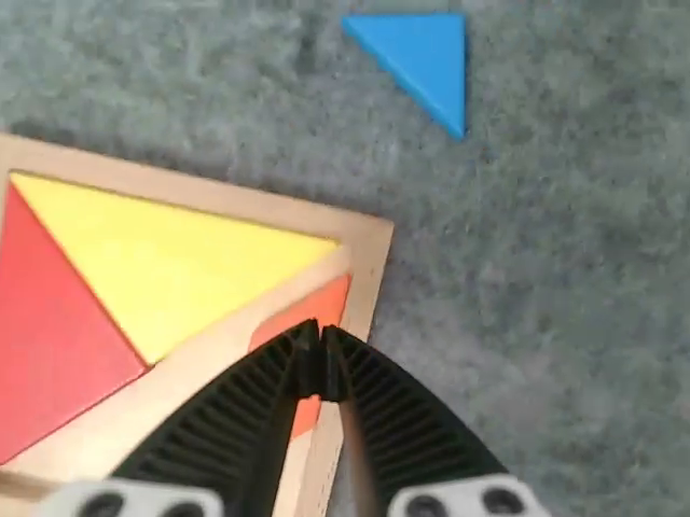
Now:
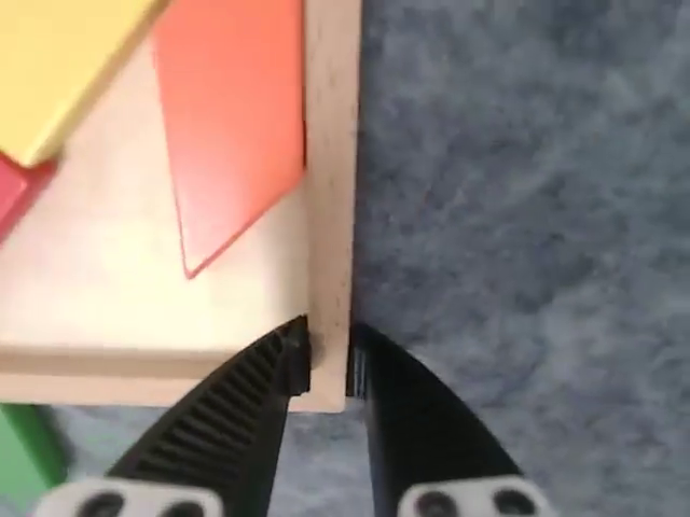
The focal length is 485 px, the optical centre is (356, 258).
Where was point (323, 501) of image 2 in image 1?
out of view
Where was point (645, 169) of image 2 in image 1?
[531, 421]
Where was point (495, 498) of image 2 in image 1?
on the gripper
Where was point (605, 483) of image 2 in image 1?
out of view
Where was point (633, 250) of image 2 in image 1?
[527, 473]
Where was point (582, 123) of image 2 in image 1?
[494, 389]
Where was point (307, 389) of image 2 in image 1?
on the gripper
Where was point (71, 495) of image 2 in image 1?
on the gripper
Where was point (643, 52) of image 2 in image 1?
[526, 355]
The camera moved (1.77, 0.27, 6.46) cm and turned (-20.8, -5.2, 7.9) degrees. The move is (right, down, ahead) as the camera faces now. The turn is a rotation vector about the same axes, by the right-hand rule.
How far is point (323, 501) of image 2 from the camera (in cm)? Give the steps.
In image 1: out of view, so can't triangulate
Depth ≈ 14.4 cm
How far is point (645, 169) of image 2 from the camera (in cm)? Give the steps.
In image 1: (531, 421)
Lens distortion: small
Corrected for the turn = (531, 421) rotated by (20.8, 5.2, -7.9) degrees = (583, 214)
Parallax in x = 583 - 645 = -62 px
Pixels from centre = 583 - 356 = 227 px
Depth = (focal length · move right - pixels from centre · move ahead) / parallax = (485 · 1.77 - 227 · 6.46) / (-62) = (858.45 - 1466.42) / (-62) = -607.97 / (-62) = 9.8 cm
